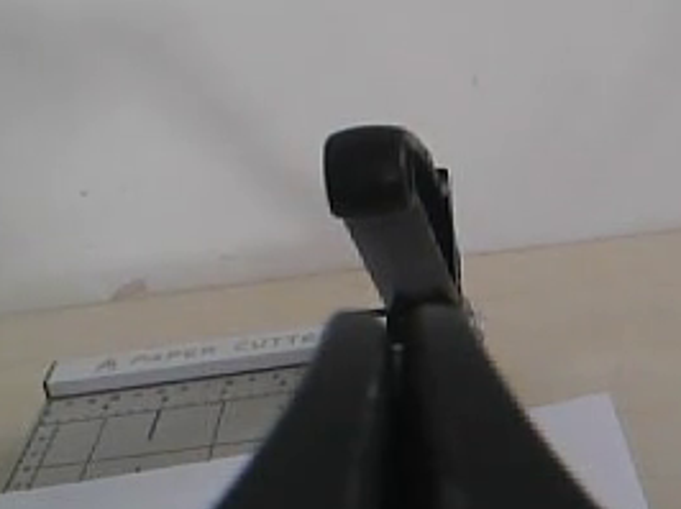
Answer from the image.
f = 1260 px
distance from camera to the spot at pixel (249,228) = 704 millimetres.
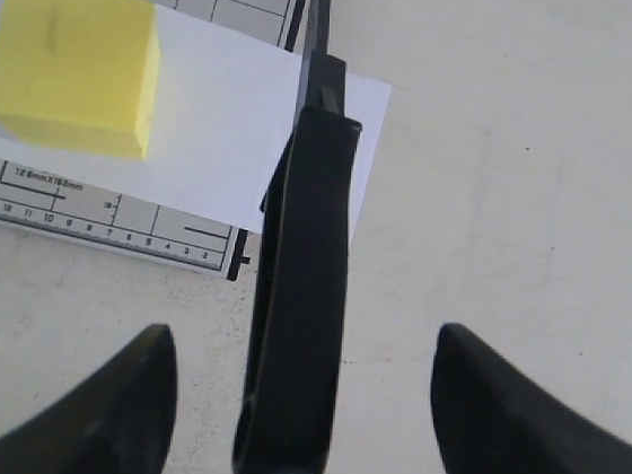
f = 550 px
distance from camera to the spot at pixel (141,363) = 96 millimetres.
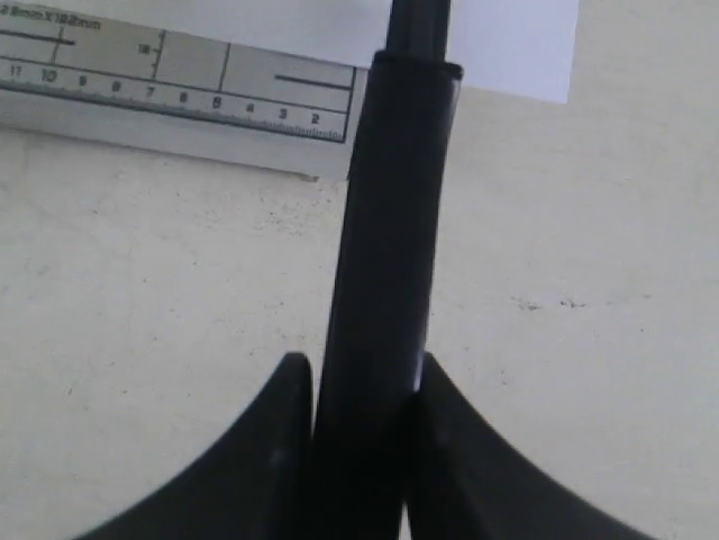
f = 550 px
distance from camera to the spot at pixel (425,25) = 111 millimetres.
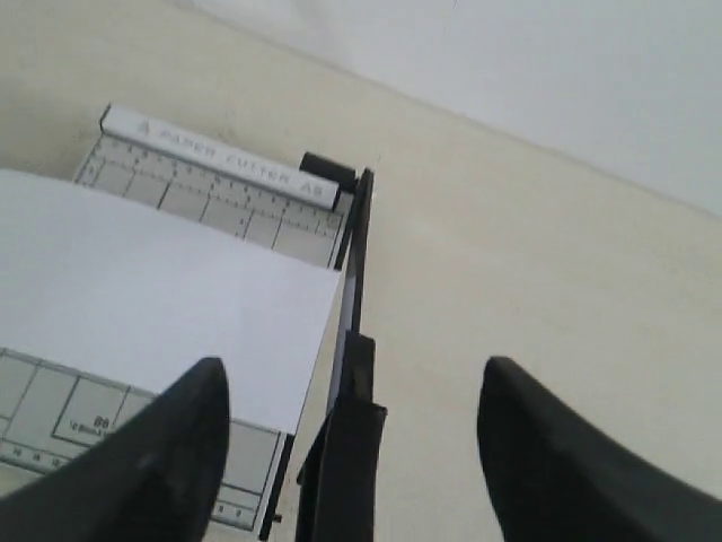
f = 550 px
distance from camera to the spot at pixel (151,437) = 83 millimetres.
